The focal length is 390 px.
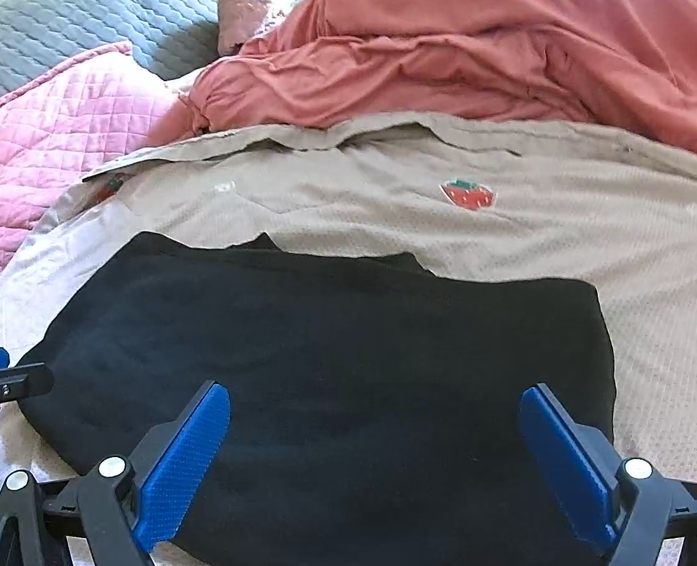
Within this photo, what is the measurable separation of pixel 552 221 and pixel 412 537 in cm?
28.6

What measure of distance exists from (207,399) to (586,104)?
587 millimetres

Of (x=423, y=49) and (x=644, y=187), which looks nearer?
(x=644, y=187)

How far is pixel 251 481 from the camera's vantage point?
0.170m

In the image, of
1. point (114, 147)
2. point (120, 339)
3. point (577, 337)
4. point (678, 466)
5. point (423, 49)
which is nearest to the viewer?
point (678, 466)

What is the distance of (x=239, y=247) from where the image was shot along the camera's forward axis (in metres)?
0.337

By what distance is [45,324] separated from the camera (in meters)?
0.328

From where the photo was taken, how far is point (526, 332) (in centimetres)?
21.6

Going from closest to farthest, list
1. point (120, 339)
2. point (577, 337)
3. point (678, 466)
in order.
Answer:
1. point (678, 466)
2. point (577, 337)
3. point (120, 339)

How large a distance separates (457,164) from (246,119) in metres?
0.367

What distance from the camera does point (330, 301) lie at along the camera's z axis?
0.895ft

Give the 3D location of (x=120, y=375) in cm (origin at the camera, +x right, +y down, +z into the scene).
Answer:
(-15.8, 6.3, 22.6)

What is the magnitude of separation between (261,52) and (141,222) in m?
0.538

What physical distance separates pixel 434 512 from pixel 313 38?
734 mm

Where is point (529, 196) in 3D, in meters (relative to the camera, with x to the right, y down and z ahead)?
(0.180, -0.088, 0.349)

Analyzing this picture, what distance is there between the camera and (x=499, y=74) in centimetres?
46.3

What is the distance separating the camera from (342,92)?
1.721ft

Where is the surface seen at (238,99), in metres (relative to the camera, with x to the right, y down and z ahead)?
(-0.199, -0.325, 0.609)

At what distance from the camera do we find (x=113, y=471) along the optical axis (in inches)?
2.62

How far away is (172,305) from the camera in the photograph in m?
0.276

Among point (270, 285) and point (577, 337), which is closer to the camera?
point (577, 337)

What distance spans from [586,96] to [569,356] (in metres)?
0.440

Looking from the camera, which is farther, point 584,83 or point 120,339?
point 584,83
